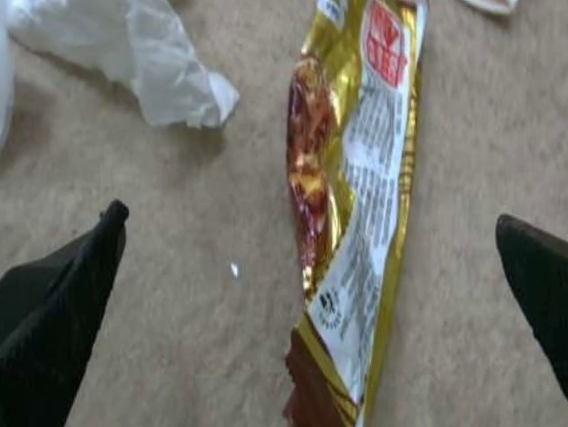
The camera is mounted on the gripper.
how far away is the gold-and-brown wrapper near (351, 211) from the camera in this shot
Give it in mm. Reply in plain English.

I'd estimate 194 mm.

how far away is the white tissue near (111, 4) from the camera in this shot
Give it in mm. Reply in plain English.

The white tissue near (111, 4) sits about 182 mm away.

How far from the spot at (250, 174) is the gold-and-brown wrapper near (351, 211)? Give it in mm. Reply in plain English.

Around 52 mm.

